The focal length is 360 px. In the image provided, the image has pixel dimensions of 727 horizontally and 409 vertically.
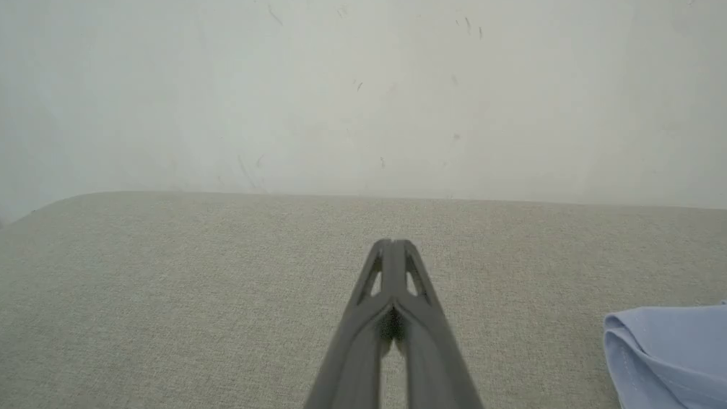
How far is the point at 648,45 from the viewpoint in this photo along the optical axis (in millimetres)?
430

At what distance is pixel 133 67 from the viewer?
0.62m

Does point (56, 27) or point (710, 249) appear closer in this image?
point (710, 249)

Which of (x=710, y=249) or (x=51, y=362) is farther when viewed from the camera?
(x=710, y=249)

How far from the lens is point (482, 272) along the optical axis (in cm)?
31.5

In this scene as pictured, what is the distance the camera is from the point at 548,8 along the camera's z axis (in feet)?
1.43

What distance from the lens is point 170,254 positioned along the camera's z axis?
0.38 metres

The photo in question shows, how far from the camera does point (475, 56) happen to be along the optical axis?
489 millimetres

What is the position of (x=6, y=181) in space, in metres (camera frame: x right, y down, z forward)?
(-0.830, -0.055, 0.860)

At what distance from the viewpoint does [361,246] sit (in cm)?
36.6

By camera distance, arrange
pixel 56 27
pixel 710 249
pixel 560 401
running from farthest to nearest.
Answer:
pixel 56 27
pixel 710 249
pixel 560 401

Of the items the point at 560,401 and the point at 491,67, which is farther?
the point at 491,67

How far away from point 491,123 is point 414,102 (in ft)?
0.41

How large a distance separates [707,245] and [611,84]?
253 mm

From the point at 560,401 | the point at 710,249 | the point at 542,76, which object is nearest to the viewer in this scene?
the point at 560,401

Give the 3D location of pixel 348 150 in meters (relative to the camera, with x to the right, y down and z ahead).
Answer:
(-0.026, -0.092, 0.619)

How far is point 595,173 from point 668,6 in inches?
9.67

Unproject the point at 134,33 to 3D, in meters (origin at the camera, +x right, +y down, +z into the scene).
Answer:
(-0.365, -0.273, 0.588)

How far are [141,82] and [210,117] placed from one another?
12.9 centimetres

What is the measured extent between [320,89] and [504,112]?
0.944 ft

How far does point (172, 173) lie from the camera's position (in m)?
0.74

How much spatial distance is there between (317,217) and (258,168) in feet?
0.98

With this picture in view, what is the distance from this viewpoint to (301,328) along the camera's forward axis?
0.27 meters
